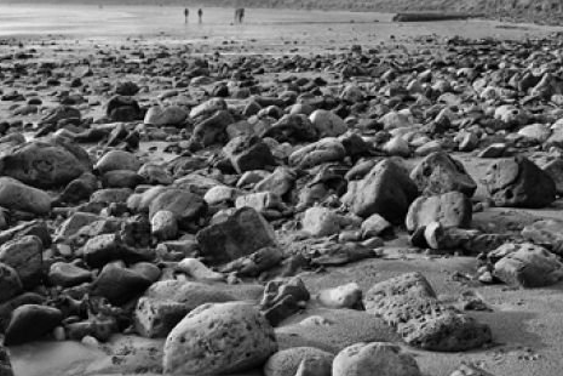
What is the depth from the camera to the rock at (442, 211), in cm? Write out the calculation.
Edges: (406, 213), (472, 208)
Real span parallel to the image plane ≈ 32.5 cm
Apparent span = sqrt((472 - 406)^2 + (213 - 208)^2) = 66 px
Focal length ≈ 780 px
Distance from the camera = focal length * real span / apparent span = 780 * 32.5 / 66 = 384.1 cm
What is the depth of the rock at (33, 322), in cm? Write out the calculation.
Edges: (3, 331), (64, 318)
Real span parallel to the image plane ≈ 24.0 cm
Apparent span = sqrt((64 - 3)^2 + (331 - 318)^2) = 62 px
Distance from the camera = focal length * real span / apparent span = 780 * 24.0 / 62 = 301.9 cm
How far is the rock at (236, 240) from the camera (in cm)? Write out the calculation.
Edges: (195, 247), (267, 221)
Real span parallel to the image plane ≈ 37.3 cm
Apparent span = sqrt((267 - 195)^2 + (247 - 221)^2) = 77 px
Distance from the camera = focal length * real span / apparent span = 780 * 37.3 / 77 = 377.8 cm
